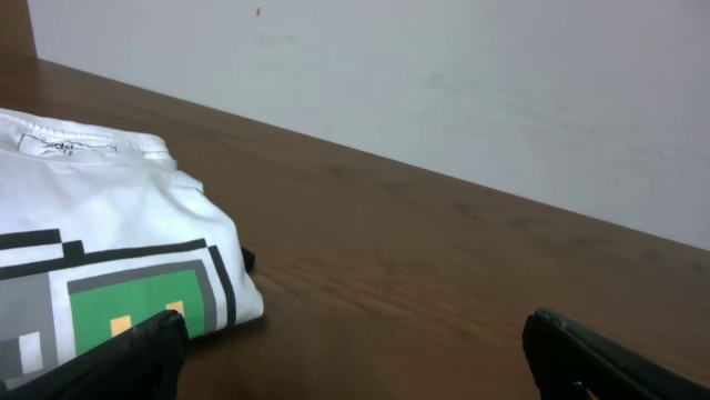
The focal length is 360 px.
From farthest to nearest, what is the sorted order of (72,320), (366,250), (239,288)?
1. (366,250)
2. (239,288)
3. (72,320)

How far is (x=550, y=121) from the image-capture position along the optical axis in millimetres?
550

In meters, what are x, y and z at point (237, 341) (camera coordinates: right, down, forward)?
(-0.089, 0.104, 0.266)

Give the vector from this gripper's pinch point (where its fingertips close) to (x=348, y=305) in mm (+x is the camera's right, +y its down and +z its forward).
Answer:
(-7, 59, 228)

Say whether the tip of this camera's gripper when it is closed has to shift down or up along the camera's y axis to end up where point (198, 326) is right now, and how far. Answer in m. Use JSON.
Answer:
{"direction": "down", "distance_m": 0.038}

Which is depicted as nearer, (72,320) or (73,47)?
(72,320)

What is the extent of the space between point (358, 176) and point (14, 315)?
41.6 cm

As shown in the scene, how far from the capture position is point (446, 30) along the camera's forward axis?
50.1cm

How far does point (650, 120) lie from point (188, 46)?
71.0 cm

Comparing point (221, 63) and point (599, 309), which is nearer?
point (599, 309)

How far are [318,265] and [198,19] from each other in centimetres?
41.8

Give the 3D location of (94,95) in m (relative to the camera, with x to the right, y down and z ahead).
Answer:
(-0.389, -0.157, 0.527)

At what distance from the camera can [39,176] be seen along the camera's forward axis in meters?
0.21

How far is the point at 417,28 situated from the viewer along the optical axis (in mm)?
503

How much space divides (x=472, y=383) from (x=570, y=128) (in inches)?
17.34

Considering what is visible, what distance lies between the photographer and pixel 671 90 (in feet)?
1.69

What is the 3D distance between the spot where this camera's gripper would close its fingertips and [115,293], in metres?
0.15

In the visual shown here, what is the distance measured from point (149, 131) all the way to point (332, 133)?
0.26 metres

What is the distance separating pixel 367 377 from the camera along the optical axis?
26.9cm

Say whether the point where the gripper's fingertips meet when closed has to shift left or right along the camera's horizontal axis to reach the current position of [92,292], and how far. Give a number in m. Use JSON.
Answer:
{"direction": "left", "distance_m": 0.132}

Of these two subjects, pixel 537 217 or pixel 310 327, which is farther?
pixel 537 217

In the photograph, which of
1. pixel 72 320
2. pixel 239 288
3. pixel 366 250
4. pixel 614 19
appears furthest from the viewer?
pixel 614 19

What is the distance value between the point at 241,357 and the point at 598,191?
2.008 feet

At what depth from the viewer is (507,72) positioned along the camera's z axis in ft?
1.71

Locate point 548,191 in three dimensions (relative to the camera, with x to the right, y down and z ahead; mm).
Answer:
(324, -16, 610)

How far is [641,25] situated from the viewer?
0.48 metres

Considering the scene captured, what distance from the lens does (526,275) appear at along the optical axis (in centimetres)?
43.5
